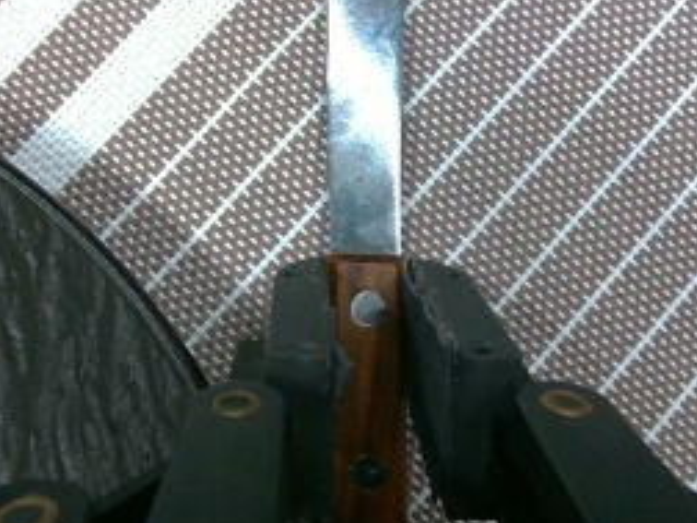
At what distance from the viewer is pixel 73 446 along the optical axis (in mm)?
92

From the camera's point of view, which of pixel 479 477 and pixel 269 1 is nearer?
pixel 479 477

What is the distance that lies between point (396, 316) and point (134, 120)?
6.3cm

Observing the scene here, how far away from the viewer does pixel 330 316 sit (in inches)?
3.15

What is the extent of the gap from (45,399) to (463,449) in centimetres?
6.4

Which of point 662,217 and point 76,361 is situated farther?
point 662,217

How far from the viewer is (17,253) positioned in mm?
89

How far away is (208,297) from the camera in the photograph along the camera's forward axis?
11.0 centimetres

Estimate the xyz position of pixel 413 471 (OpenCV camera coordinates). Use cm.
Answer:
(1.0, 3.3, 9.3)

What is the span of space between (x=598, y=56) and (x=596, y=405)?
0.079 metres

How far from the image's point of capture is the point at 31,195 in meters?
0.088

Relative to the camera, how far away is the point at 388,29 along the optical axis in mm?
95

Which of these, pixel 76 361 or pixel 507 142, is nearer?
pixel 76 361

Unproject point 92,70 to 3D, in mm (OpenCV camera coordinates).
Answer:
(-49, -36, 112)

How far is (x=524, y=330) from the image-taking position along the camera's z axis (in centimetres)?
11.5

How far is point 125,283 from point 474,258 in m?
0.063

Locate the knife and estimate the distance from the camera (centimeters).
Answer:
(366,219), 9.4 centimeters

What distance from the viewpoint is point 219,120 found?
4.45 inches
